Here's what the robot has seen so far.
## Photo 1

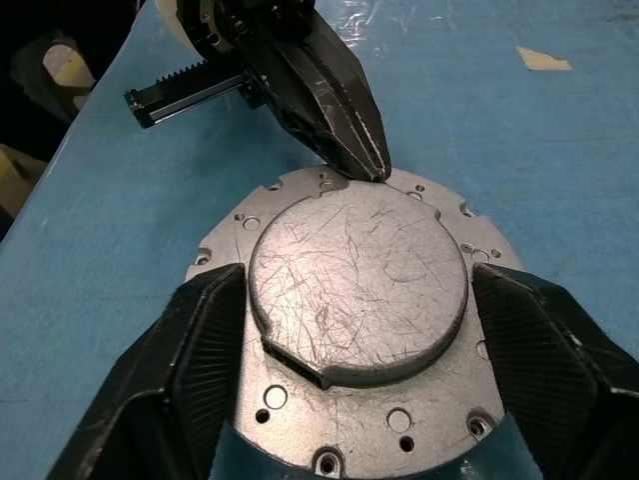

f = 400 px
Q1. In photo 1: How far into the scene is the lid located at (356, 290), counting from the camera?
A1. About 9.5 cm

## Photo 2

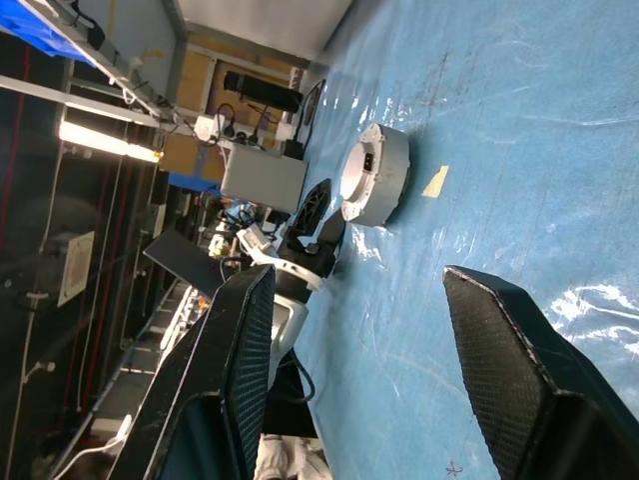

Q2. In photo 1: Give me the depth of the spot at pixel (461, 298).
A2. About 9.4 cm

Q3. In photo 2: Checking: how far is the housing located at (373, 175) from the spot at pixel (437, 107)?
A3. About 8.4 cm

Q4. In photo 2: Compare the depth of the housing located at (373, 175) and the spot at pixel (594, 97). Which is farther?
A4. The housing located at (373, 175)

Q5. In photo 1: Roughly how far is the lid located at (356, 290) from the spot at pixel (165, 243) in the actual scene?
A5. About 11.1 cm

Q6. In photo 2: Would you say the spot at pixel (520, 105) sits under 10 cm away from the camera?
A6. No

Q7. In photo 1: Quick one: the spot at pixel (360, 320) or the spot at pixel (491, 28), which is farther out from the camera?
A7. The spot at pixel (491, 28)

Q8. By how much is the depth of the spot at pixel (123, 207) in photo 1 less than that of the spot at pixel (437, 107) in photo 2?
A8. 14.4 cm

